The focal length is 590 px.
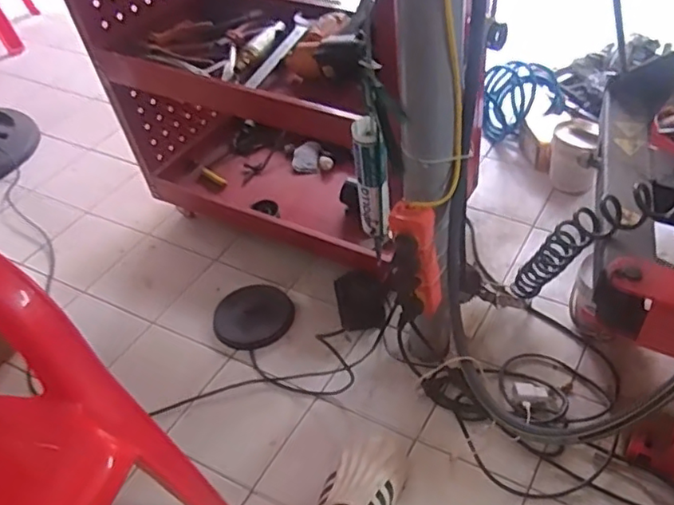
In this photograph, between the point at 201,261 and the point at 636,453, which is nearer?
the point at 636,453

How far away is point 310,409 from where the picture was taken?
1.078 metres

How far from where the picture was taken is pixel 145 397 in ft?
3.726

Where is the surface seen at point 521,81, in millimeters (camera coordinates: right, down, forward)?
(537, -493, 1709)

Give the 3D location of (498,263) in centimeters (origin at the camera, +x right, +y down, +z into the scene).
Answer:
(38.1, 2.6, 136.0)

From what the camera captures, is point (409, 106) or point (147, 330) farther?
point (147, 330)

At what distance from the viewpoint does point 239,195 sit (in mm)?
1553

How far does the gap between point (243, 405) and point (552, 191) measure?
958 millimetres

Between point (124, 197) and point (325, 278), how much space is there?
69.1 centimetres

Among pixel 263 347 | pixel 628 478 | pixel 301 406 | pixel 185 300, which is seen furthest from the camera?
pixel 185 300

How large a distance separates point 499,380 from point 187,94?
1.062 m

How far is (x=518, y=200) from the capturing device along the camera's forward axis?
4.896 ft

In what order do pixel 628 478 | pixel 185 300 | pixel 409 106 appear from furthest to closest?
pixel 185 300, pixel 628 478, pixel 409 106

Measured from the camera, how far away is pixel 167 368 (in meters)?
1.196

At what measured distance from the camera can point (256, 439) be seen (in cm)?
104.4

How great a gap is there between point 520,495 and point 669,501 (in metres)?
0.239

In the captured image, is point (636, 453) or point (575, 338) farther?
point (575, 338)

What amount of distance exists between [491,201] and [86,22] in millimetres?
962

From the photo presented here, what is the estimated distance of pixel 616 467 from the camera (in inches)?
35.52

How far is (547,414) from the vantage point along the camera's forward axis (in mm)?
971

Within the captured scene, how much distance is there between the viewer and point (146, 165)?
1.519 meters

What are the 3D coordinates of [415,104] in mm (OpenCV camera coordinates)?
(102, -186, 756)

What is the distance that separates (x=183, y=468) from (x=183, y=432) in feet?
0.895
